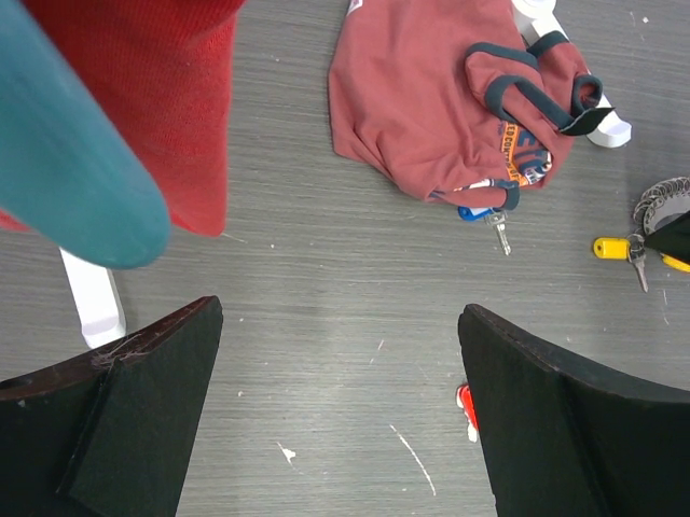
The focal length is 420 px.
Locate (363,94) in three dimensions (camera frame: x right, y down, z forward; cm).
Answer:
(1.7, -15.3, 38.8)

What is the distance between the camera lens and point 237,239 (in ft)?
1.278

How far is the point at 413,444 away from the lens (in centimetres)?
39.4

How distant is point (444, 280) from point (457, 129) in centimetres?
14.7

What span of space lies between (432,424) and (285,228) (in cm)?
23.3

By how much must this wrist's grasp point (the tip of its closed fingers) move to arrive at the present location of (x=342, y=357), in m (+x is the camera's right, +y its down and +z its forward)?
(-0.001, 0.073, 0.243)

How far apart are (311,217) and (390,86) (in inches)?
5.71

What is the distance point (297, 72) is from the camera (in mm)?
418

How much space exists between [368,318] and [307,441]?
0.124 meters

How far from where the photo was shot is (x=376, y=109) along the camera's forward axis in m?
0.385

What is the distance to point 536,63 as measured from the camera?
16.56 inches

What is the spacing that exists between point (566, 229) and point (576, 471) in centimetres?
42.6

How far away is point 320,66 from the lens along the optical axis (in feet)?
1.385

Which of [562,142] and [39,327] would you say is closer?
[39,327]

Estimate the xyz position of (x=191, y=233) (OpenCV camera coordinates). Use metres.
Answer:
(-0.140, -0.025, 0.383)

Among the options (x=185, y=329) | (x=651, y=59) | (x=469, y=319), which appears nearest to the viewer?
(x=185, y=329)

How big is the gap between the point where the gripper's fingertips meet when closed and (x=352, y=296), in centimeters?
25.2

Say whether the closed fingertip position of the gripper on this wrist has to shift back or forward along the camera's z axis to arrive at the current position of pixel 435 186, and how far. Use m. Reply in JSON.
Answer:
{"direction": "forward", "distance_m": 0.226}

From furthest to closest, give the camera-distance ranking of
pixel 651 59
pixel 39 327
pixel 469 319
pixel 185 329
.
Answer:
pixel 651 59 → pixel 39 327 → pixel 469 319 → pixel 185 329

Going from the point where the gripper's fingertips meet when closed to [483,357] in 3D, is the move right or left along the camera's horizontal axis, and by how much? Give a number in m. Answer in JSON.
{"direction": "right", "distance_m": 0.043}

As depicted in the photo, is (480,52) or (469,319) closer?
(469,319)

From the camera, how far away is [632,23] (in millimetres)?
493

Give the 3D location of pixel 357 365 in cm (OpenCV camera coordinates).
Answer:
(1.1, 9.8, 39.4)

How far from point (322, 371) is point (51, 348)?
0.233 meters

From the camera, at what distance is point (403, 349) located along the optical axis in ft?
1.322

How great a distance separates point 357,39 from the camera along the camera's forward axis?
402 mm

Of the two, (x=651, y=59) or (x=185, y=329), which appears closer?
(x=185, y=329)
